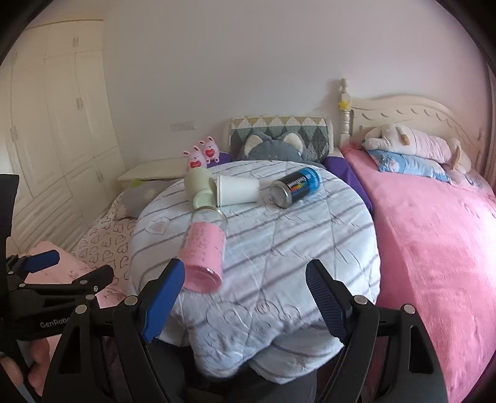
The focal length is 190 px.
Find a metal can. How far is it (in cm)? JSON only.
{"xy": [291, 188], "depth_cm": 37.7}
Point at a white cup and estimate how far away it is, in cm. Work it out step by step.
Pixel: (233, 189)
Edges: (216, 190), (259, 190)
Size in the image = 259 - 216 = 43 px
Real size ≈ 9.2 cm
Distance = focal length × real size / size in the image = 190 × 9.2 / 43 = 40.7 cm
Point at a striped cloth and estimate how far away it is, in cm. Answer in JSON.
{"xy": [262, 319], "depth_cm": 22.3}
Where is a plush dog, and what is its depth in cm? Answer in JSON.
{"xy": [400, 139], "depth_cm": 83.8}
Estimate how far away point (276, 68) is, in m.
1.053
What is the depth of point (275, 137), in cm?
115.9
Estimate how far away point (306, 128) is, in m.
1.109
